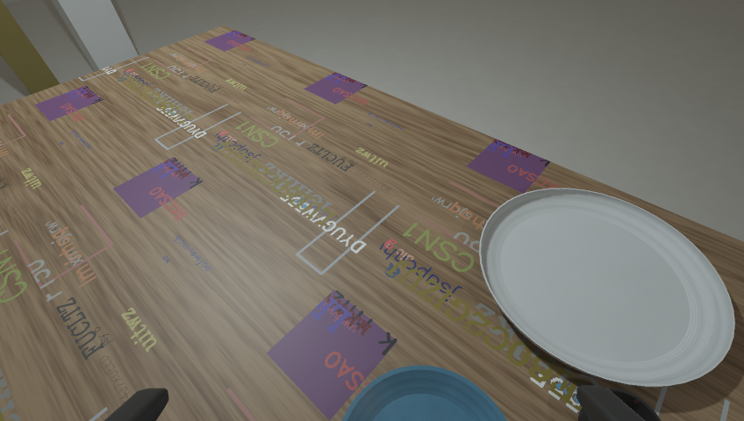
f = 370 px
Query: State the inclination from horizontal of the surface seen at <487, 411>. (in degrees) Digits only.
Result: 37
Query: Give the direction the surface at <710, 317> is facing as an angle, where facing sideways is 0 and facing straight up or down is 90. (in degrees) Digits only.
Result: 65
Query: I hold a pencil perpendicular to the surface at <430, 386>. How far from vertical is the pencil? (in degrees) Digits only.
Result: 37
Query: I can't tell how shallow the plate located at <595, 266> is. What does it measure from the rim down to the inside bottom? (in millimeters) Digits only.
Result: 16
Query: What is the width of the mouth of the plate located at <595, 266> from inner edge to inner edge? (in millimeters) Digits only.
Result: 219
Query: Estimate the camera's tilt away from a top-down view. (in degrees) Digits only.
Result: 43
